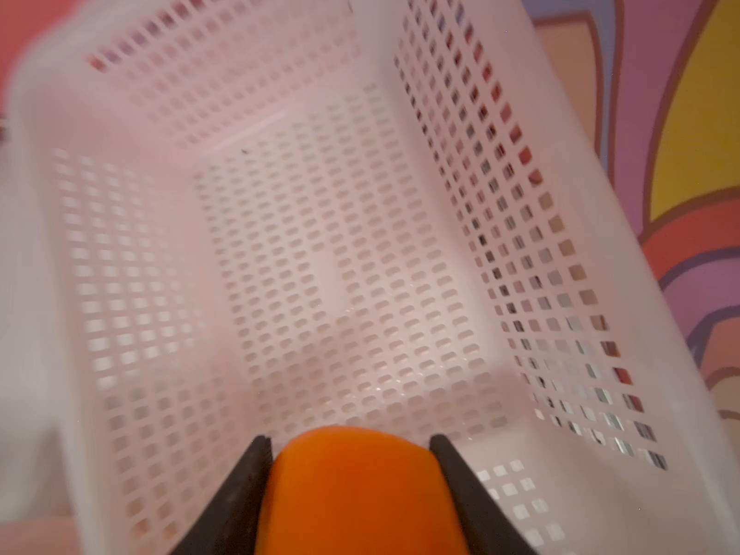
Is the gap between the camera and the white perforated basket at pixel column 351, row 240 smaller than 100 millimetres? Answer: No.
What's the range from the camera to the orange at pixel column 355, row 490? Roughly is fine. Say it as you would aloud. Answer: Sixty-six millimetres.
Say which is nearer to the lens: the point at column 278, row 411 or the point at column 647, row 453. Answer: The point at column 647, row 453.
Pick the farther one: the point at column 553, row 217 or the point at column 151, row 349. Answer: The point at column 151, row 349.
